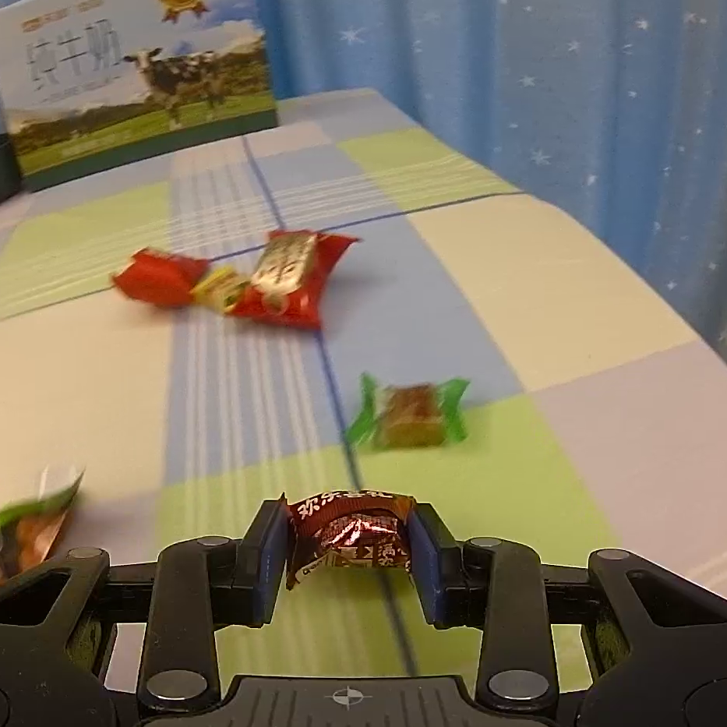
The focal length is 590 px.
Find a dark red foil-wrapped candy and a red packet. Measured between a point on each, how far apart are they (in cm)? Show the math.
Dark red foil-wrapped candy: at (337, 528), depth ~ 13.8 cm
Red packet: at (294, 265), depth ~ 27.3 cm
Difference in the image plane ~ 9.2 cm
Depth difference = 27.3 - 13.8 = 13.5 cm
Total distance = sqrt(difference in the image plane**2 + depth difference**2) = sqrt(9.2**2 + 13.5**2) = 16.3 cm
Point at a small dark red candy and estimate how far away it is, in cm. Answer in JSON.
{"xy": [160, 279], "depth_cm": 29.4}
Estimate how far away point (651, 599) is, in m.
0.07
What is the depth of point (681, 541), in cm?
16.7
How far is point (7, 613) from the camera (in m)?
0.07
